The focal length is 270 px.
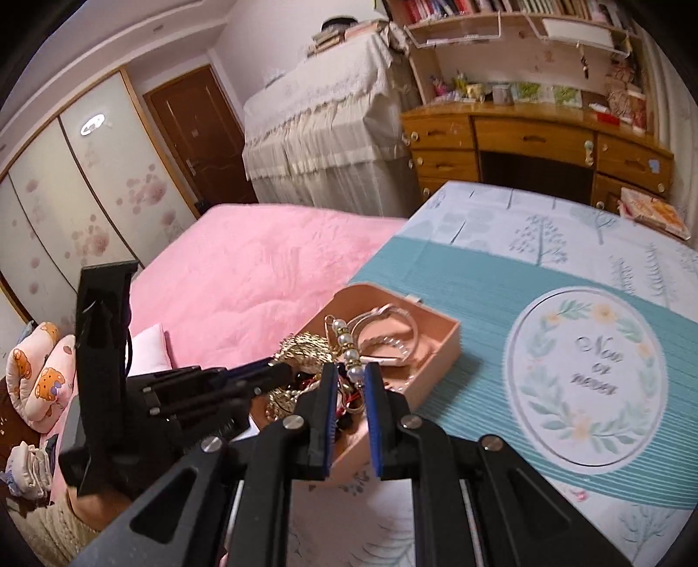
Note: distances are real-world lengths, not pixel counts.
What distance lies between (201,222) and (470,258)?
1.729 m

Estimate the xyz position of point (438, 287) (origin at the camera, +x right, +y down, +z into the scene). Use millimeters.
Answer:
(105, -16, 306)

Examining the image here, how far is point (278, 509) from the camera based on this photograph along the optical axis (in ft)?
0.141

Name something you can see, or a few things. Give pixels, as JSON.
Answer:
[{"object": "orange book", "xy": [655, 214]}]

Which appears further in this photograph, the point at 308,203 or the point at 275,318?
the point at 308,203

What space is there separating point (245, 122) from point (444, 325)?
2441mm

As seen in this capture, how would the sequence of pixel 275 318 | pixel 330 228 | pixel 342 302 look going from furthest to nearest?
1. pixel 330 228
2. pixel 275 318
3. pixel 342 302

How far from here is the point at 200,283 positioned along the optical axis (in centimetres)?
86.4

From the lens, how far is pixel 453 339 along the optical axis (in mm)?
206

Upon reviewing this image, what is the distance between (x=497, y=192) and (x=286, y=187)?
1650mm

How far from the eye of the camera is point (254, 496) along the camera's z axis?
0.045 m

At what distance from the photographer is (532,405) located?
0.569ft

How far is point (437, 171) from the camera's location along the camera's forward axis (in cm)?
107.3

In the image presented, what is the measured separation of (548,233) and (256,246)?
0.842m

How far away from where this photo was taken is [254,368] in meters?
0.185

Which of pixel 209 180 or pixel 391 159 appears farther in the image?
pixel 209 180

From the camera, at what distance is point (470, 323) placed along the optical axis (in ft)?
0.835

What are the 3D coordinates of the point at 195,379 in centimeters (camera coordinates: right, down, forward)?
(-11.7, 6.0, 17.1)
